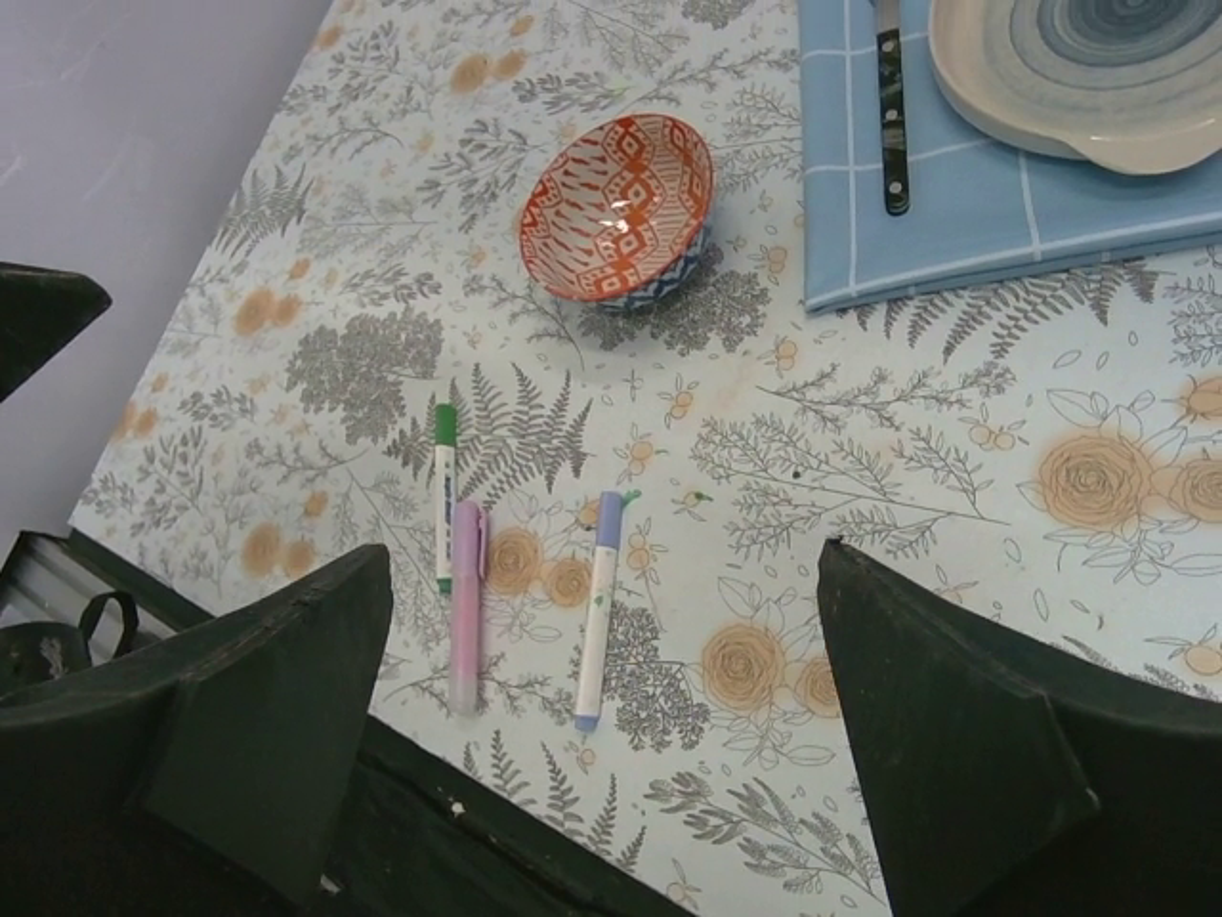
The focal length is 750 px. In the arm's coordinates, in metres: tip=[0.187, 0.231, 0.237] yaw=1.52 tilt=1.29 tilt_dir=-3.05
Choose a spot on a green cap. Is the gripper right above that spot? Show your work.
Green cap: at (443, 419)
Spot straight below the gripper: (838, 677)
Gap right in the picture ≈ -0.228 m
Gap up in the picture ≈ 0.172 m
Picture right, in the arm's axes = (cos(yaw), sin(yaw)) = (cos(1.52), sin(1.52)) = (0.051, 0.999)
Picture up, in the arm's axes = (-sin(yaw), cos(yaw)) = (-0.999, 0.051)
Move = gap right × picture right + gap up × picture up = -0.228 × (0.051, 0.999) + 0.172 × (-0.999, 0.051) = (-0.183, -0.219) m
New position = tip + move = (0.187, 0.231) + (-0.183, -0.219) = (0.004, 0.012) m
Distance to move = √((-0.183)² + (-0.219)²) = 0.285 m
Lined up (within 0.02 m)? 0.285 ≥ 0.02, so no
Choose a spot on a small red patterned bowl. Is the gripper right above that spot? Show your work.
Small red patterned bowl: at (613, 237)
Spot straight below the gripper: (838, 677)
Gap right in the picture ≈ -0.101 m
Gap up in the picture ≈ 0.263 m
Picture right, in the arm's axes = (cos(yaw), sin(yaw)) = (cos(1.52), sin(1.52)) = (0.051, 0.999)
Picture up, in the arm's axes = (-sin(yaw), cos(yaw)) = (-0.999, 0.051)
Move = gap right × picture right + gap up × picture up = -0.101 × (0.051, 0.999) + 0.263 × (-0.999, 0.051) = (-0.268, -0.087) m
New position = tip + move = (0.187, 0.231) + (-0.268, -0.087) = (-0.081, 0.144) m
Distance to move = √((-0.268)² + (-0.087)²) = 0.282 m
Lined up (within 0.02 m)? 0.282 ≥ 0.02, so no
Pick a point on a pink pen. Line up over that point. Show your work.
Pink pen: at (468, 553)
Spot straight below the gripper: (838, 677)
Gap right in the picture ≈ -0.192 m
Gap up in the picture ≈ 0.076 m
Picture right, in the arm's axes = (cos(yaw), sin(yaw)) = (cos(1.52), sin(1.52)) = (0.051, 0.999)
Picture up, in the arm's axes = (-sin(yaw), cos(yaw)) = (-0.999, 0.051)
Move = gap right × picture right + gap up × picture up = -0.192 × (0.051, 0.999) + 0.076 × (-0.999, 0.051) = (-0.086, -0.188) m
New position = tip + move = (0.187, 0.231) + (-0.086, -0.188) = (0.101, 0.043) m
Distance to move = √((-0.086)² + (-0.188)²) = 0.207 m
Already lined up (within 0.02 m)? 0.207 ≥ 0.02, so no
